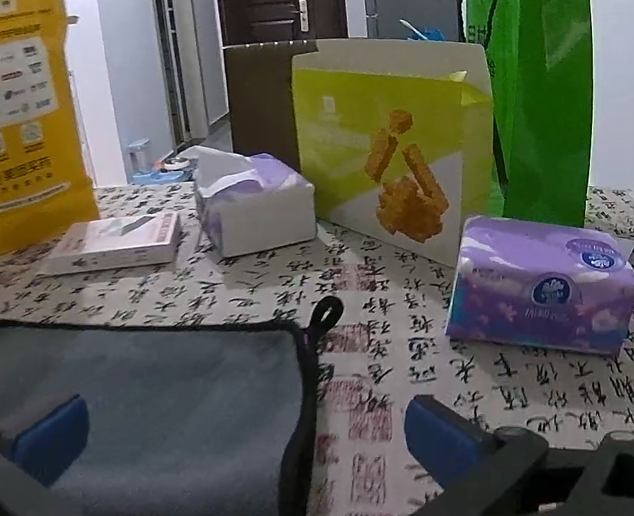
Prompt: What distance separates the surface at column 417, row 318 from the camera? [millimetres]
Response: 397mm.

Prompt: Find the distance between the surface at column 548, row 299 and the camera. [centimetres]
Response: 32.6cm.

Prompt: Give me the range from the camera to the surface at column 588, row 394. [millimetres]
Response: 302mm.

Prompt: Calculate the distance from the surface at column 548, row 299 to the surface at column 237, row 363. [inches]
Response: 8.5in.

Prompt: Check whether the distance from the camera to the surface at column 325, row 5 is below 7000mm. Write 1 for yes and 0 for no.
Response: 1

